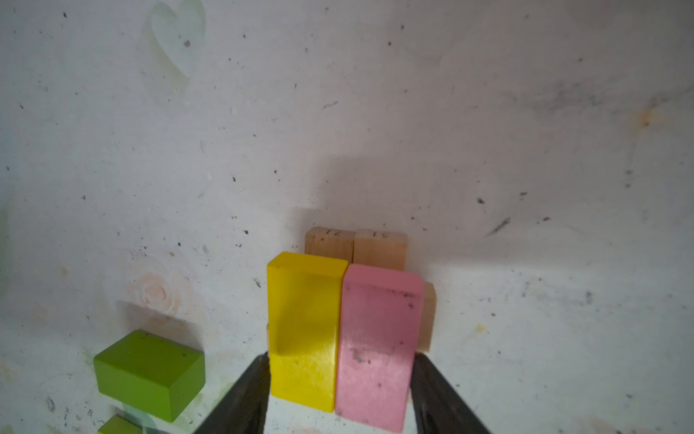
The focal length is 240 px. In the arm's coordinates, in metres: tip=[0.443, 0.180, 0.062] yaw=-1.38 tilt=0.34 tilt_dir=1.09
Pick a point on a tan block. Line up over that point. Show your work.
Tan block: at (329, 245)
Where the gripper would land: (339, 363)
Offset right in the image ≈ -0.012 m
Offset up in the image ≈ 0.036 m
Image right, in the arm's axes = (cos(yaw), sin(yaw)) = (cos(-1.38), sin(-1.38)) = (0.190, -0.982)
Image up, in the arm's axes = (-sin(yaw), cos(yaw)) = (0.982, 0.190)
Move = offset right × image right + offset up × image up = -0.012 × (0.190, -0.982) + 0.036 × (0.982, 0.190) = (0.033, 0.019) m
Target = tip + move = (0.443, 0.180) + (0.033, 0.019) = (0.476, 0.199) m
Length of the move = √(0.033² + 0.019²) = 0.038 m
Already lined up (within 0.02 m)? 0.038 ≥ 0.02, so no
